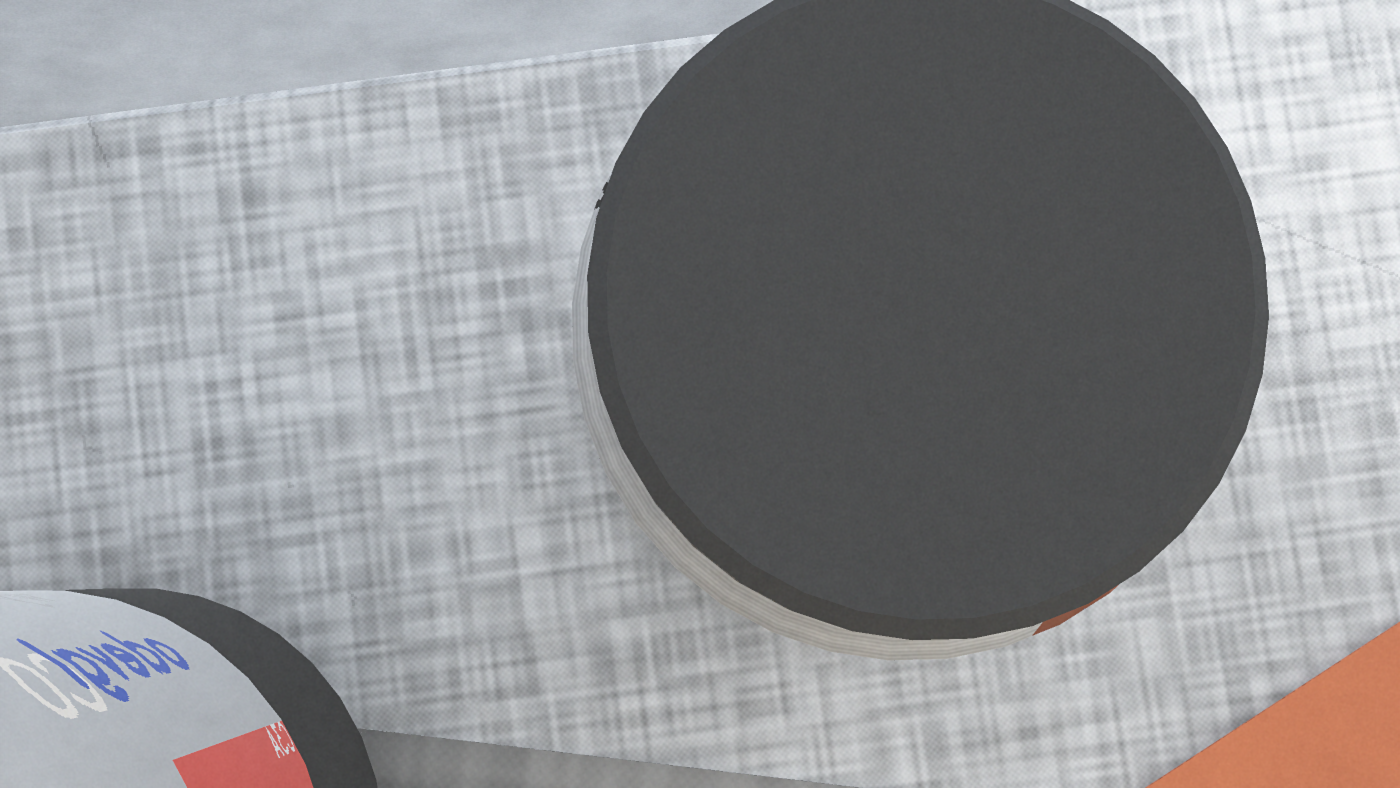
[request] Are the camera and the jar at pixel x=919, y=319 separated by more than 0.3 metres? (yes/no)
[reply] No
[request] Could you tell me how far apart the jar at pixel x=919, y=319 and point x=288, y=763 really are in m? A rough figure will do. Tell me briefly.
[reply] The estimated distance from point x=288, y=763 to the jar at pixel x=919, y=319 is 0.12 metres.
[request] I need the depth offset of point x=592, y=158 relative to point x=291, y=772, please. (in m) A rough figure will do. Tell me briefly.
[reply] The difference in camera distance, point x=592, y=158 minus point x=291, y=772, is 0.06 metres.
